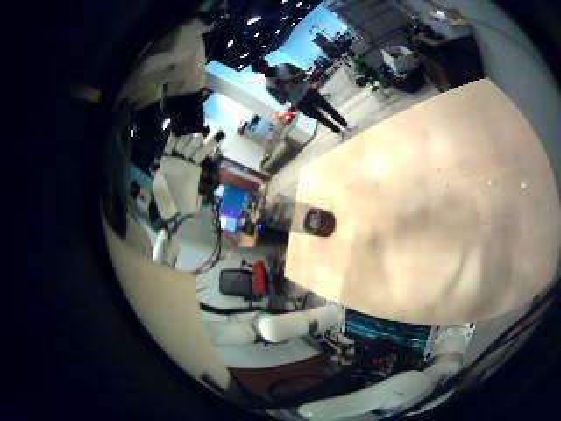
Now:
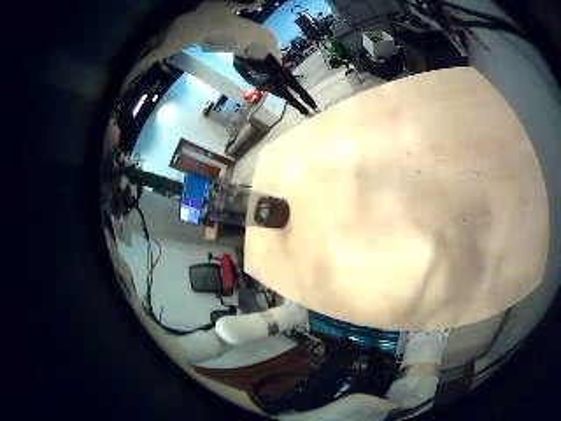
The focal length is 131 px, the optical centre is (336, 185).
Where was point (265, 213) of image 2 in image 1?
[315, 222]
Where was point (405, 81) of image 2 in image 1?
[433, 100]
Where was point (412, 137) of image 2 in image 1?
[442, 154]
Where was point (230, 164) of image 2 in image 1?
[265, 178]
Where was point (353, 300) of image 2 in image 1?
[391, 299]
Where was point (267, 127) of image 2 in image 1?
[300, 144]
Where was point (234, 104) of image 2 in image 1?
[267, 123]
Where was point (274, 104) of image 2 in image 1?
[306, 123]
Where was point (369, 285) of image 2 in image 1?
[406, 284]
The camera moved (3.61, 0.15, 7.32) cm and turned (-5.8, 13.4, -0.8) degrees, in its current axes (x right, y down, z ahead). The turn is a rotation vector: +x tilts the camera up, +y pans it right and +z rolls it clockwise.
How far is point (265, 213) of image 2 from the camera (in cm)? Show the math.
Match in image 1: (315, 222)
Lens distortion: too large to triangulate
Estimated depth ≈ 38.0 cm
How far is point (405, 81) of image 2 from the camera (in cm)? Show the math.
Match in image 1: (433, 100)
Lens distortion: too large to triangulate
Estimated depth ≈ 35.6 cm
